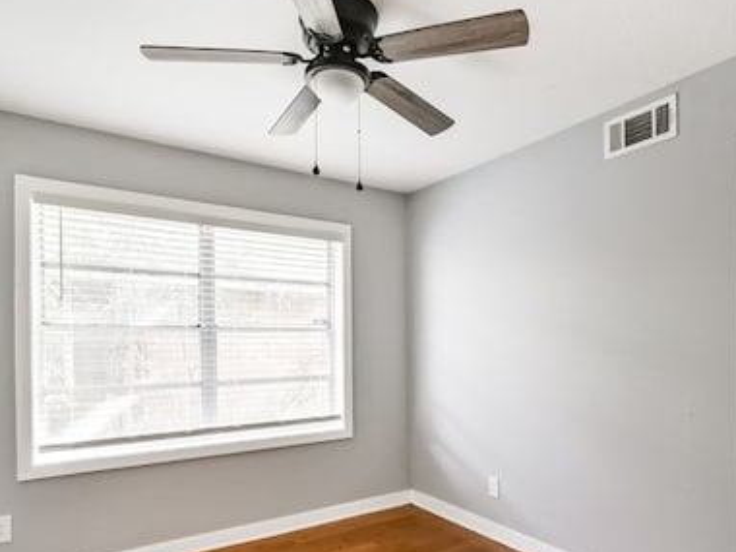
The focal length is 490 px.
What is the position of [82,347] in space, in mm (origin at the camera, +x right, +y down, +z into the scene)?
(-1607, 416, 2708)

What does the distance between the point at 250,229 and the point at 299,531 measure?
2.08 metres

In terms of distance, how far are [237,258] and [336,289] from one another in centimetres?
78

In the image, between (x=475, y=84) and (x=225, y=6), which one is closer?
(x=225, y=6)

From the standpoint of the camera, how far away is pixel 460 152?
3.22 metres

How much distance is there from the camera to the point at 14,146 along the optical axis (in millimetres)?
2640

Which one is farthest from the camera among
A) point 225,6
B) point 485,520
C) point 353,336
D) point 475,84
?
point 353,336

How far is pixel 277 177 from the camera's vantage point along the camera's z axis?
3.46 m

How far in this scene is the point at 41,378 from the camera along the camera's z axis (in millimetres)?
2589

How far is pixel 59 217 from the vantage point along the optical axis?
2737mm

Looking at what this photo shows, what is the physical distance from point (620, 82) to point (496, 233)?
3.74 feet

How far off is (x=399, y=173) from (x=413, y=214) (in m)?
0.49

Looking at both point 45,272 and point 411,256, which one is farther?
point 411,256

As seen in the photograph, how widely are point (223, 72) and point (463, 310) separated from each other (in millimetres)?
2126

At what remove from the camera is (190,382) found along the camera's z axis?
9.91 feet

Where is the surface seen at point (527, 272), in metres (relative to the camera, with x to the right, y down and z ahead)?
(1.00, -0.01, 3.04)

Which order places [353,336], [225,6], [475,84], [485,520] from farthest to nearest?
[353,336] > [485,520] > [475,84] > [225,6]

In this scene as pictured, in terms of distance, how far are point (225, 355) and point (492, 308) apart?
1806 mm

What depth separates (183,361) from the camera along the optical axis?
3007mm

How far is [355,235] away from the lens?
148 inches

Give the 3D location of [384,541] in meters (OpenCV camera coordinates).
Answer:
(0.11, 1.73, 2.99)

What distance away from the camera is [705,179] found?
7.32 ft

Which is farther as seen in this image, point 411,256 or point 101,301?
point 411,256
